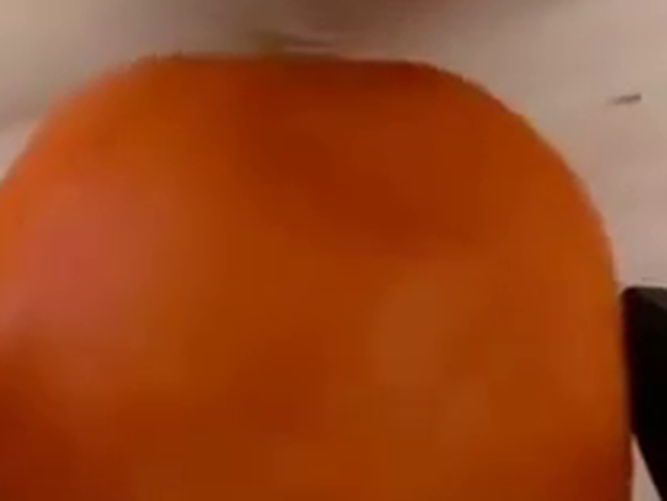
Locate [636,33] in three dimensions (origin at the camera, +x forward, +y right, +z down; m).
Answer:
(0.151, 0.042, -0.031)

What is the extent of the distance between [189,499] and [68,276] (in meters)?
0.021

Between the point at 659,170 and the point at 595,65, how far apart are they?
0.017 meters

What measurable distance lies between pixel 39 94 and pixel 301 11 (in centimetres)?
4.1

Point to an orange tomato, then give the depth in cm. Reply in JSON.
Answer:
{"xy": [276, 378], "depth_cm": 8.5}

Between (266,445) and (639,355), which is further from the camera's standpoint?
(639,355)

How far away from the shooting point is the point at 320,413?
0.085m

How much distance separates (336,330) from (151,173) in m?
0.020

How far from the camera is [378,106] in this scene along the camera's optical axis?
0.315 feet

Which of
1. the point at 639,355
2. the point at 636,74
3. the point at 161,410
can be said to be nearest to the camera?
the point at 161,410

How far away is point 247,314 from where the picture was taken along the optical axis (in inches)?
3.35

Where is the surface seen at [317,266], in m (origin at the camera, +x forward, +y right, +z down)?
(0.086, -0.002, 0.001)

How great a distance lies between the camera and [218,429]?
0.278 ft

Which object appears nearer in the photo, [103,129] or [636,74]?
[103,129]

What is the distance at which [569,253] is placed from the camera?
96mm

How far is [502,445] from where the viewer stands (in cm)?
8.8

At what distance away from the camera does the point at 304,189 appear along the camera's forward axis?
0.089m

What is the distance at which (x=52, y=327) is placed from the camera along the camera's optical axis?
8.6 cm
